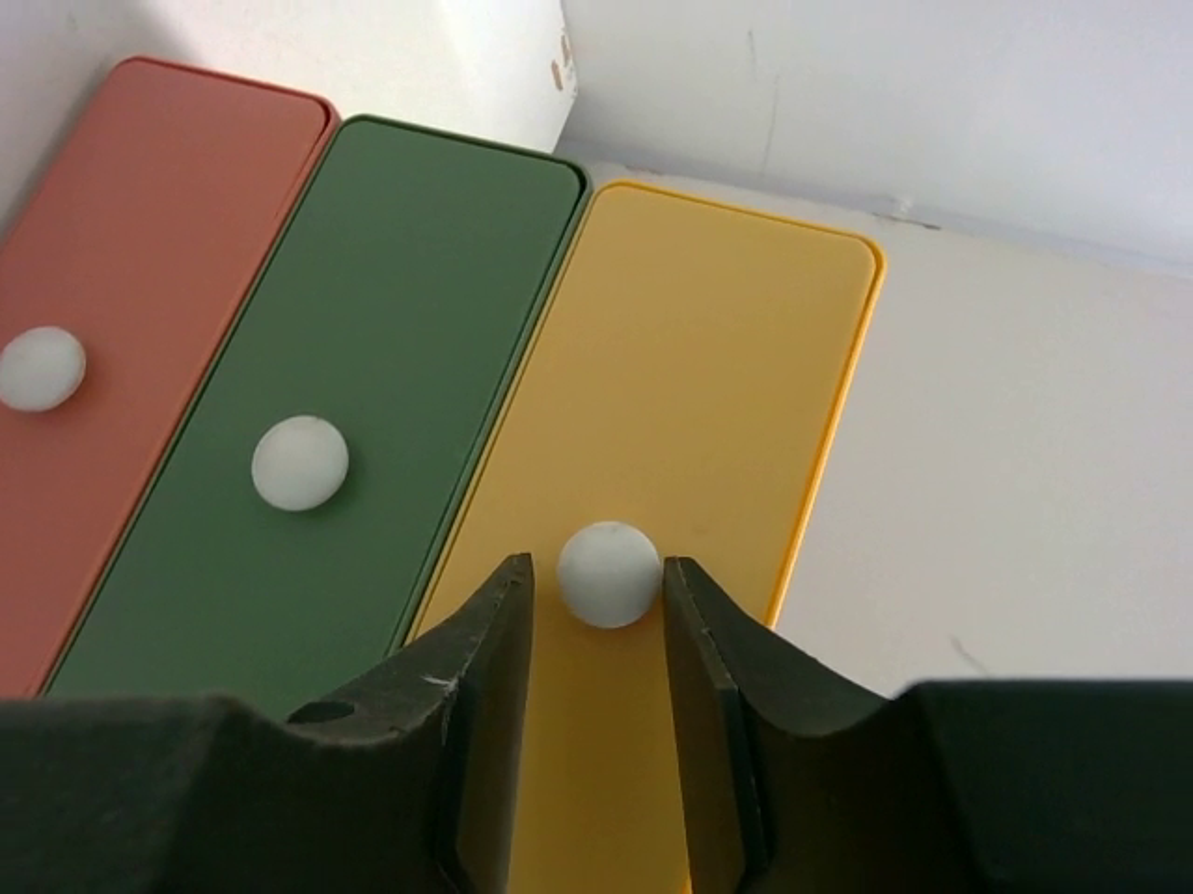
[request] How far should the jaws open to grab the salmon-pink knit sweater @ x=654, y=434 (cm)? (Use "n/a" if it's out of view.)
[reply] n/a
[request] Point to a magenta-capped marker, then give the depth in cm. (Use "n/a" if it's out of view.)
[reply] n/a
